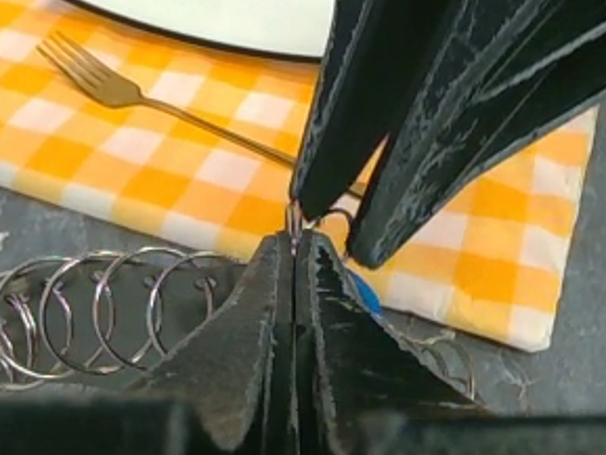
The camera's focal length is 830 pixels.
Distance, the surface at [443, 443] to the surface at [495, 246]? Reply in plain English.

A straight line from the surface at [443, 443] to the surface at [495, 246] would be 34.6 centimetres long.

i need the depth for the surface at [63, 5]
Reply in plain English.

Seen from the camera, the surface at [63, 5] lies at a depth of 49.0 centimetres.

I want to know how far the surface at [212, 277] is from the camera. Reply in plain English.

The range from the camera to the surface at [212, 277] is 35.8 centimetres.

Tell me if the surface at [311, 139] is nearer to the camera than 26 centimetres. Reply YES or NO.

YES

